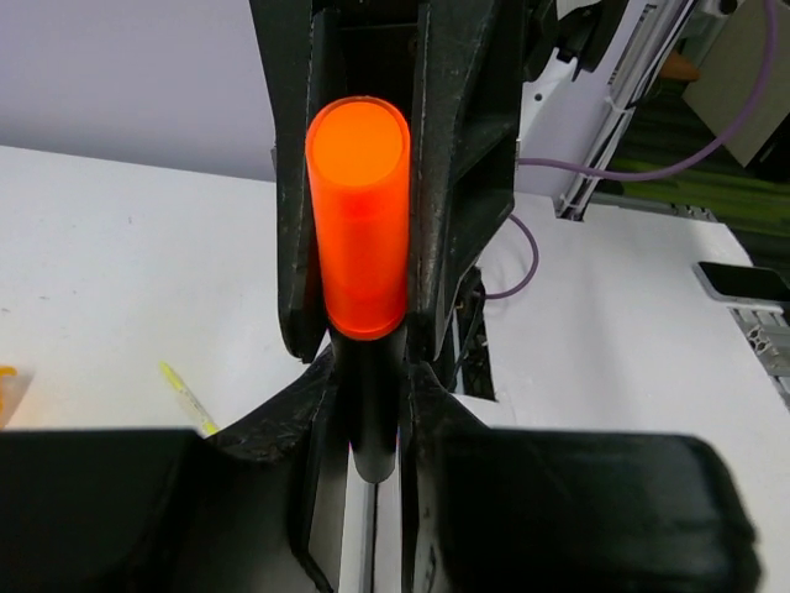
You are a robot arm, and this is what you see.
[request] Sanity check: how long is the orange-capped highlighter at pixel (358, 147) really, in cm? A rough figure will do.
[reply] 4 cm.
